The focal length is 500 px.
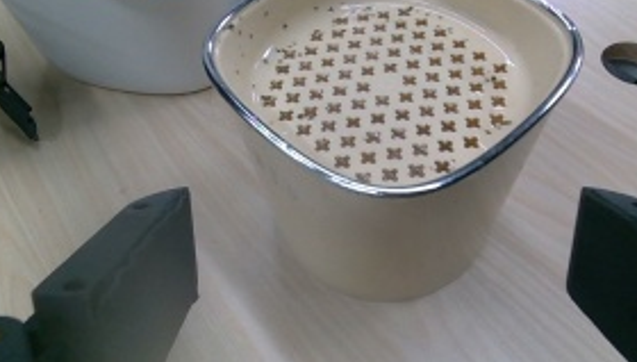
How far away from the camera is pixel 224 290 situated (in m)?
0.292

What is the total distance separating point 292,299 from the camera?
285mm

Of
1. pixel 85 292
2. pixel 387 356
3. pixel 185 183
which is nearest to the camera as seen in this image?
pixel 85 292

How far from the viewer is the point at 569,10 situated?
416mm

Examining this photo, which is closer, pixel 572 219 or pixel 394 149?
pixel 394 149

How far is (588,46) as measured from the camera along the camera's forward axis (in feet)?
1.273

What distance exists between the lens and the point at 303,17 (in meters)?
0.263

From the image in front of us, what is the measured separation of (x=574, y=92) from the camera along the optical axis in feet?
1.179

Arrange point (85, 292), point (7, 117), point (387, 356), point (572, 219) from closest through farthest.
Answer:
point (85, 292)
point (387, 356)
point (572, 219)
point (7, 117)

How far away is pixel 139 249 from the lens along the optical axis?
76 millimetres

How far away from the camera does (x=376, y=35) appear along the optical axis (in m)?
0.257

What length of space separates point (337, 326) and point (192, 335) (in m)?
0.081

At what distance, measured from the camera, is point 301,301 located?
0.284m

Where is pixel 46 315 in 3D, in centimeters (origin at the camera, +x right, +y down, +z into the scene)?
(-3.5, 1.7, 6.4)

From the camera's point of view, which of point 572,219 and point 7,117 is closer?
point 572,219

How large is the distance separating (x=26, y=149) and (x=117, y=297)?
1.178 ft

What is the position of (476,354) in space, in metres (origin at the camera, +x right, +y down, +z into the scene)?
(0.084, 0.092, 0.258)

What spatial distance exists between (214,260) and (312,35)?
145 mm

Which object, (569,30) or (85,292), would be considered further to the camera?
(569,30)

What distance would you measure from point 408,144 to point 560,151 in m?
0.172

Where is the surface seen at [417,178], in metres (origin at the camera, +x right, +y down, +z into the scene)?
(0.041, -0.001, 0.202)

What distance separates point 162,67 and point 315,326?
21.7 centimetres

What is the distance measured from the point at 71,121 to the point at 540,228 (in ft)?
1.129
